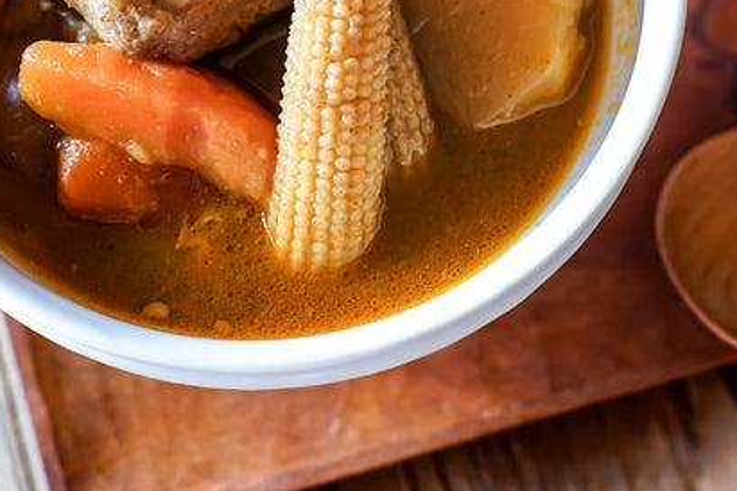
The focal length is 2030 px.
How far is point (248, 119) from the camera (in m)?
0.354
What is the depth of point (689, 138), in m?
0.402
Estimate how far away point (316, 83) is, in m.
0.341
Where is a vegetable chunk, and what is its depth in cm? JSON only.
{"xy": [339, 43], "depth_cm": 34.1}
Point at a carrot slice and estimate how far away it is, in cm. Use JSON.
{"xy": [155, 111], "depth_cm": 35.2}
